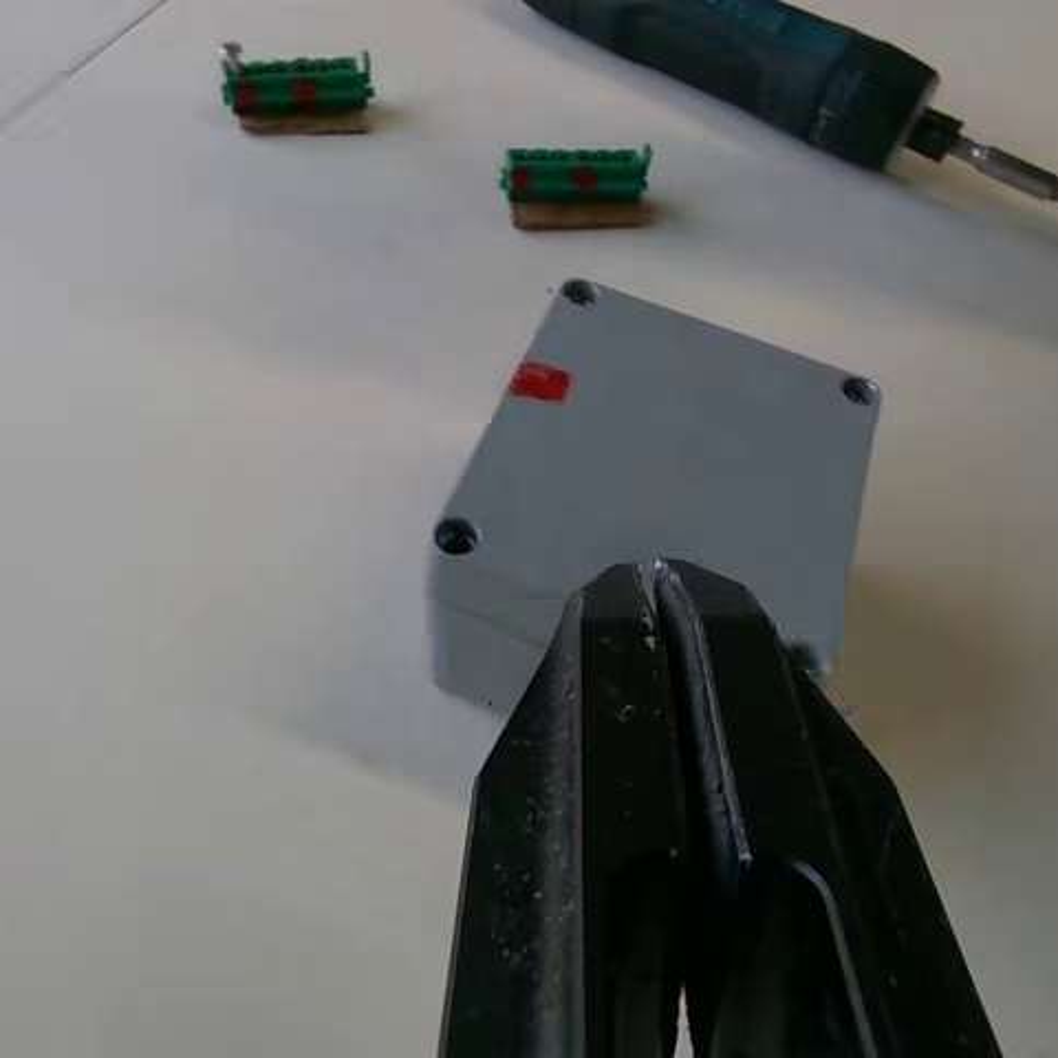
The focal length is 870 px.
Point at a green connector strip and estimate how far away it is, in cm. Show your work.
Position in the image: (541, 175)
Endpoints: (501, 176), (646, 173)
Size in the image = sqrt((646 - 501)**2 + (176 - 173)**2) = 145 px
Physical size ~ 4.7 cm
Distance from the camera = focal length * physical size / size in the image = 870 * 4.7 / 145 = 28.2 cm
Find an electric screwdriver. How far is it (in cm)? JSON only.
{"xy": [834, 87], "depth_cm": 29.9}
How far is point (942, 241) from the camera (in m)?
0.30
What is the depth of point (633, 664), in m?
0.07
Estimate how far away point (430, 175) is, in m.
0.29
